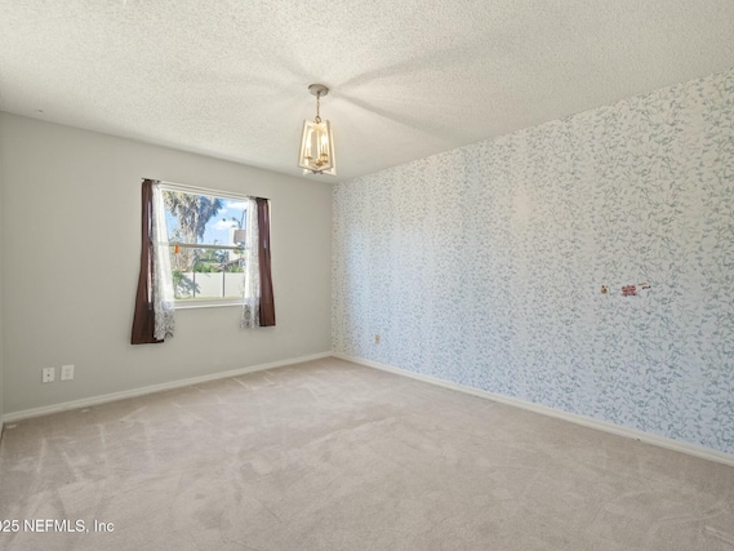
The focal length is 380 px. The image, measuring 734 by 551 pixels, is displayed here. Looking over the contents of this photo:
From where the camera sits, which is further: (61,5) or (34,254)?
(34,254)

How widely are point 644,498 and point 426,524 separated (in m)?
1.20

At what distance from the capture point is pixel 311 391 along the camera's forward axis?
3831 millimetres

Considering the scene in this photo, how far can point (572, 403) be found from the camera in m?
3.01

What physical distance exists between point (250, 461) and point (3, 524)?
3.69 feet

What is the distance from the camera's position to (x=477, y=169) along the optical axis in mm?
3657

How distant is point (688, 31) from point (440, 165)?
228 cm

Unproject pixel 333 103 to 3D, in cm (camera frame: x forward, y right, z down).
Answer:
(289, -25, -130)

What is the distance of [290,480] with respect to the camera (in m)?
2.20

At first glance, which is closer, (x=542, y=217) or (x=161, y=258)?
(x=542, y=217)

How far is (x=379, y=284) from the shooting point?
470cm

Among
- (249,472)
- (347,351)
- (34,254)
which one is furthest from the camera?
(347,351)

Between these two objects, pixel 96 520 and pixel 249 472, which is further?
pixel 249 472

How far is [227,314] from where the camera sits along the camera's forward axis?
446 cm

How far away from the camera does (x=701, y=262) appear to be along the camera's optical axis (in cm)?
238

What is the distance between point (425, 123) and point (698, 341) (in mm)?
2549

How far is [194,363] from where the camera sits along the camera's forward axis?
4179 millimetres

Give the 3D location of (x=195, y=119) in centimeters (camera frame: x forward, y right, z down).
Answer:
(322, -142, -129)

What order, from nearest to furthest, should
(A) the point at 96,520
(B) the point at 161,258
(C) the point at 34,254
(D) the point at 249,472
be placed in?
(A) the point at 96,520 < (D) the point at 249,472 < (C) the point at 34,254 < (B) the point at 161,258

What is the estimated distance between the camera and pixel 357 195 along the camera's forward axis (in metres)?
5.02

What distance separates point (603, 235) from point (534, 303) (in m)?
0.77

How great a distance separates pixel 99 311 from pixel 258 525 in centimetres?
276

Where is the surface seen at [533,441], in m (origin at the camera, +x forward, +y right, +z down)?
(2.63, 1.18, 1.18)
